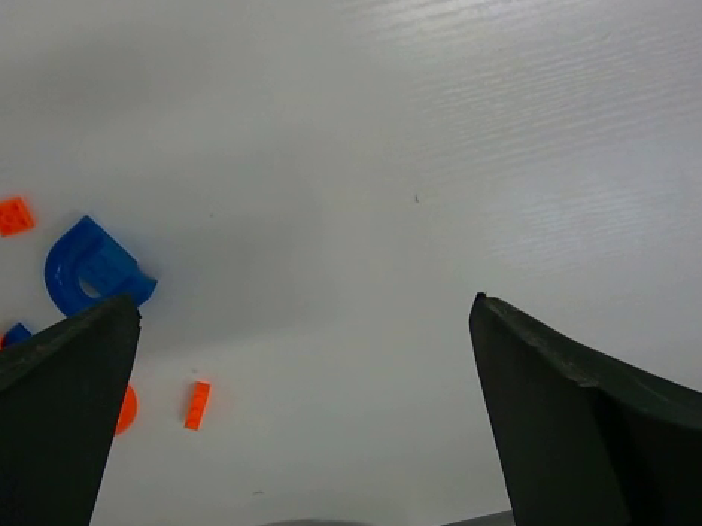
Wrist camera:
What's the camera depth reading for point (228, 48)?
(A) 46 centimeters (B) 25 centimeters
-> (B)
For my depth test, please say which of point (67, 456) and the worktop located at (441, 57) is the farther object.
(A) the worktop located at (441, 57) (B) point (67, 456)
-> (A)
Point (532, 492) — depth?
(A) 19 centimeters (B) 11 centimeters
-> (B)
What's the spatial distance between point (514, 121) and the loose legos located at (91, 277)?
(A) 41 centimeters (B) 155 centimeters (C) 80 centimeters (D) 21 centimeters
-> (D)
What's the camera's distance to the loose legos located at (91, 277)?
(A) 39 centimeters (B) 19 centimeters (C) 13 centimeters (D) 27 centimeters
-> (D)
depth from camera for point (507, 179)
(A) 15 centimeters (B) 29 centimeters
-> (B)
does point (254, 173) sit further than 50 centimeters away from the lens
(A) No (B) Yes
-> (A)
